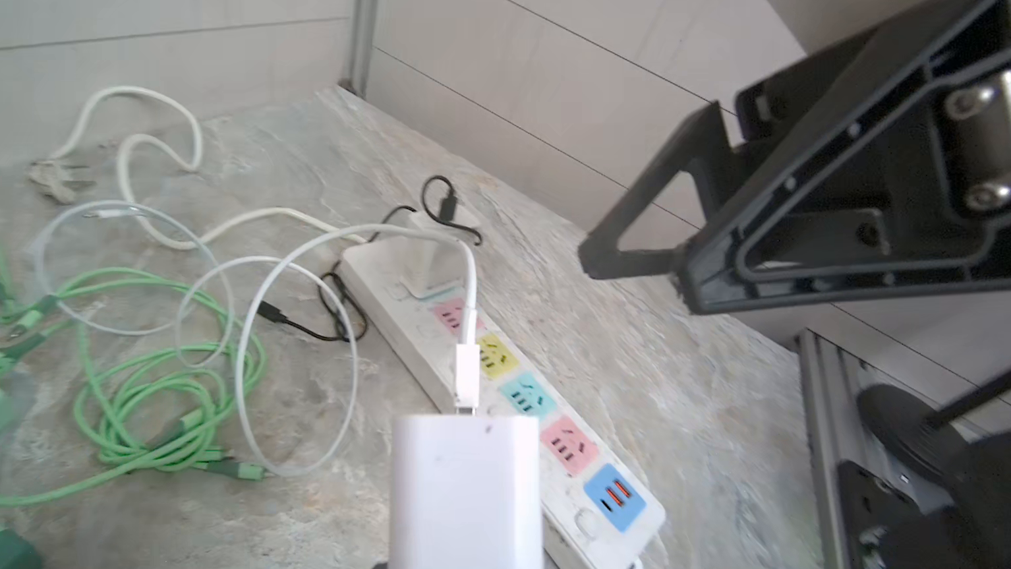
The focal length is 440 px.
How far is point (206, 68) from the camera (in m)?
0.503
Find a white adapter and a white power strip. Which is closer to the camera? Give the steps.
White adapter: at (465, 523), depth ≈ 7.8 cm
White power strip: at (602, 509), depth ≈ 28.6 cm
Compare the depths: 7.8 < 28.6
Closer to the camera: white adapter
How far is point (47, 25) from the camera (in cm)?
36.9
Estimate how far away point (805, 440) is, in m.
0.443
